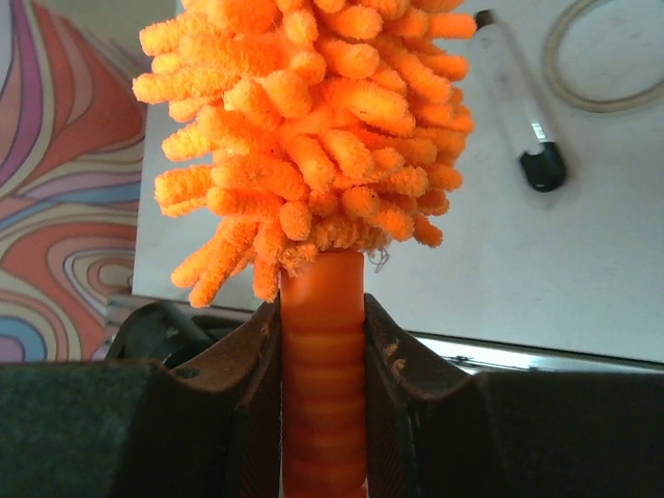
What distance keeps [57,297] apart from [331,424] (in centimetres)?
60.6

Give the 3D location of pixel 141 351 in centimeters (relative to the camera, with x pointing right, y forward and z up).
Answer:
(-15.4, 33.2, -7.9)

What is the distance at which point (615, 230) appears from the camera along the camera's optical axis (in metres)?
0.278

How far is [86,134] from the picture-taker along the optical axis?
1.992 ft

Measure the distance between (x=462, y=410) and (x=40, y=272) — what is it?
26.00 inches

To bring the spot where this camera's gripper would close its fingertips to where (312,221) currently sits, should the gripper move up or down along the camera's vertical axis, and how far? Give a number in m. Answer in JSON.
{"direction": "up", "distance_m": 0.025}

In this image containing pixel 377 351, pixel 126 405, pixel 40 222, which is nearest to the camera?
pixel 126 405

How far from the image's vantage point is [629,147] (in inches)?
10.93

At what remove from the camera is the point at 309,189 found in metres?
0.100

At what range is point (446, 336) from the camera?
0.340 m

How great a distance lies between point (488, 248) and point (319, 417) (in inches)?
10.08

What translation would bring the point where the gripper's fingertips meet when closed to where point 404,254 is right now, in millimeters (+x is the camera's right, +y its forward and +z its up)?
(66, 215, 16)

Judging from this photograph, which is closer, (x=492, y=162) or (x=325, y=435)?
(x=325, y=435)

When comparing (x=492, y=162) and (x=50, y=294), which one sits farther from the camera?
(x=50, y=294)

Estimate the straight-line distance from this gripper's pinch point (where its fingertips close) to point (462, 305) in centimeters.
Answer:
21.4

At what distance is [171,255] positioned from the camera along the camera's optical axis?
0.555 metres

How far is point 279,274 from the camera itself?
11.2 centimetres

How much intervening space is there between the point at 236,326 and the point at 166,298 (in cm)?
14.9

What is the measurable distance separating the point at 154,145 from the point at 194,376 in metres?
0.605

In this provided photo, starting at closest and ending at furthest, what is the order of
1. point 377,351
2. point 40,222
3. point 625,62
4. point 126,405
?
point 126,405
point 377,351
point 625,62
point 40,222

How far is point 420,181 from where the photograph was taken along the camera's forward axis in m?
0.104

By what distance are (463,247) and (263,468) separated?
0.935 feet

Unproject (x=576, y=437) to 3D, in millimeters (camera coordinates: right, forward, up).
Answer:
(19, 31, -14)

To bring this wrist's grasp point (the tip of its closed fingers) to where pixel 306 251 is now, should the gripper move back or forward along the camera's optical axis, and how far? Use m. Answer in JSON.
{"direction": "back", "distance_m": 0.047}

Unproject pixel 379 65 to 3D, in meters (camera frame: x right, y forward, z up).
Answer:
(0.012, 0.099, 0.045)

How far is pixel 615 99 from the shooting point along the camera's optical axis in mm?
283

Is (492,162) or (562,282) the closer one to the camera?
(562,282)
